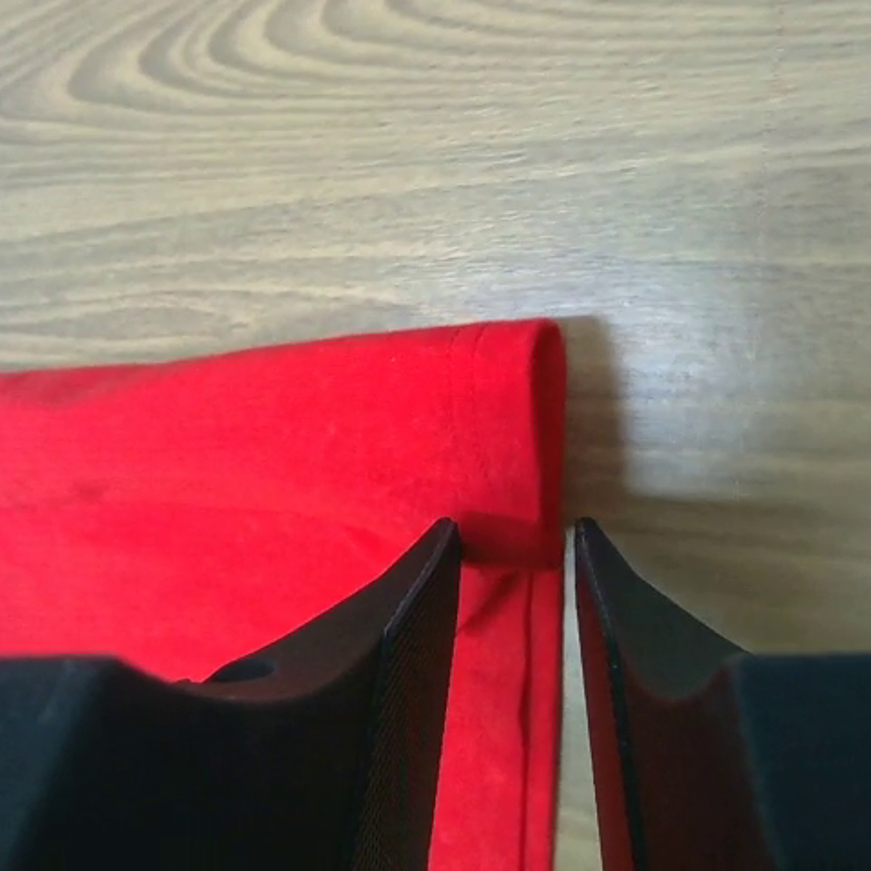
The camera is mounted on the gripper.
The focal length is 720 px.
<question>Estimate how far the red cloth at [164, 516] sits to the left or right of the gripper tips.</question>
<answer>left: 4.3 inches</answer>
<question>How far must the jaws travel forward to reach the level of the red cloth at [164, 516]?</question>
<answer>approximately 1.7 inches</answer>
